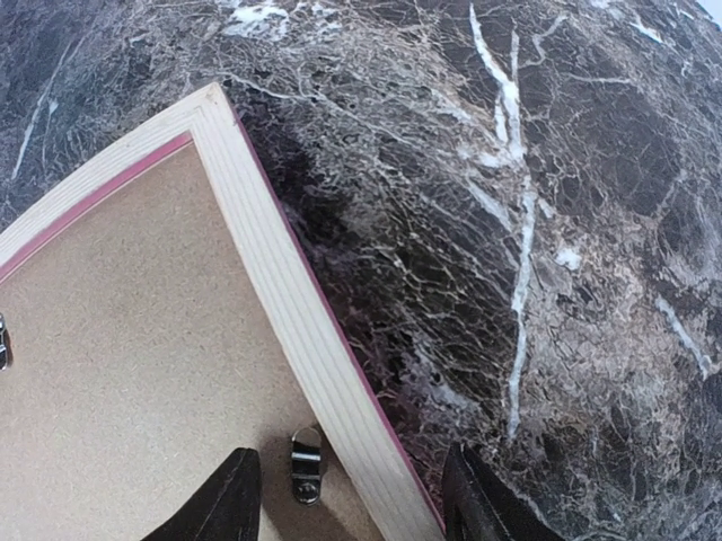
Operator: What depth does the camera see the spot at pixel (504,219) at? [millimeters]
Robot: 117 mm.
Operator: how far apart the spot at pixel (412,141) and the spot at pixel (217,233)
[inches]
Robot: 2.8 in.
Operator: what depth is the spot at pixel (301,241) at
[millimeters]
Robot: 120 mm.
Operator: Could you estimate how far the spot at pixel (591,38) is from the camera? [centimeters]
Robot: 12.9 cm.
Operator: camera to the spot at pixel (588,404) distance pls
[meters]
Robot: 0.104 m.
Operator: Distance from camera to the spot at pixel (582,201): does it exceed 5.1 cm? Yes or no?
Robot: Yes.
